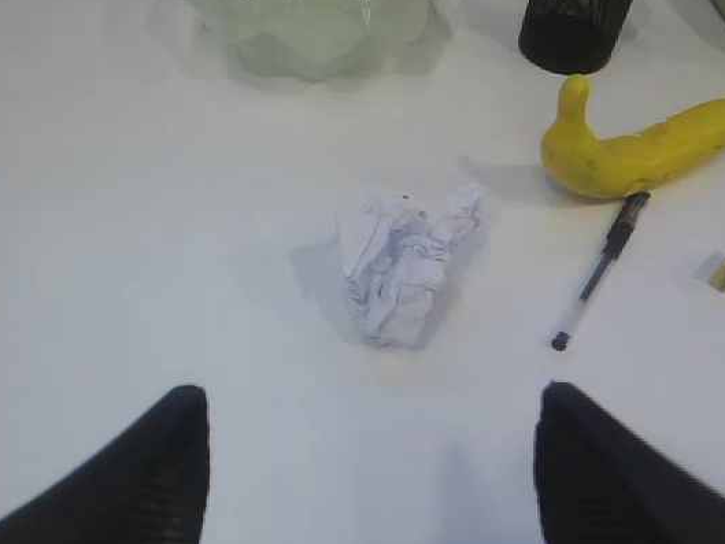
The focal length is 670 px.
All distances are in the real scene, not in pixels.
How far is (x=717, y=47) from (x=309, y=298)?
449 mm

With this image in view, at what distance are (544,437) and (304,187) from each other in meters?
0.374

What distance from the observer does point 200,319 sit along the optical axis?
0.402 meters

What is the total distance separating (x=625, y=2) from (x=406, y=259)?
1.003ft

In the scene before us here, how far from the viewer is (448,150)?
501 mm

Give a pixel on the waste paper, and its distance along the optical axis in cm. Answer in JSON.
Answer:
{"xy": [403, 265], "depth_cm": 37.7}

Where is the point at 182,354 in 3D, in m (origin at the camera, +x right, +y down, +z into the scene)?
(-0.103, 0.047, 0.387)

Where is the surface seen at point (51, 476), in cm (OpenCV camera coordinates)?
(-15.5, 10.2, 34.2)

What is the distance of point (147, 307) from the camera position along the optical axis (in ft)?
1.329

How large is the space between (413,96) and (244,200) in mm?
170

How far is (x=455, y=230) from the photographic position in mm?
391

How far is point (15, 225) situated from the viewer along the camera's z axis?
17.21 inches

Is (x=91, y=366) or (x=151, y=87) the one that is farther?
(x=151, y=87)

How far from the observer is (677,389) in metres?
0.390

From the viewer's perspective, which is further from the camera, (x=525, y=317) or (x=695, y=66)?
(x=695, y=66)

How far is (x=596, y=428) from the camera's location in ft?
0.329

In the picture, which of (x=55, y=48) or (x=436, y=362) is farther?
(x=55, y=48)

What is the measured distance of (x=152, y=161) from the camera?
0.479m
